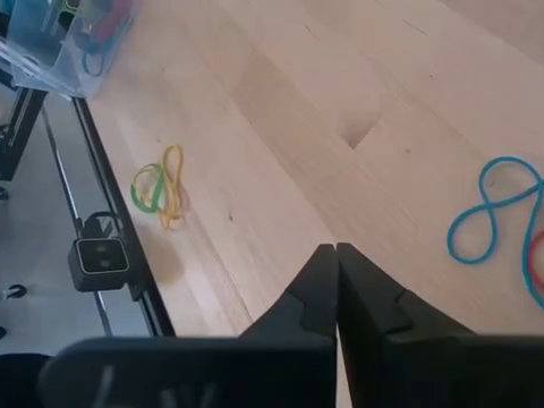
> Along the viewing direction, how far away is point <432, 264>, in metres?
Roughly 0.189 metres.
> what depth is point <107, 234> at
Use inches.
Roughly 16.2 inches.
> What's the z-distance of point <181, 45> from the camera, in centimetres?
Roughly 38.0 centimetres.
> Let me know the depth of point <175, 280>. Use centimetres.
Roughly 34.7 centimetres.
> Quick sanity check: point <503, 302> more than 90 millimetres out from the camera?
Yes.
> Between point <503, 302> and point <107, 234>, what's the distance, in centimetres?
Roughly 37.7 centimetres.
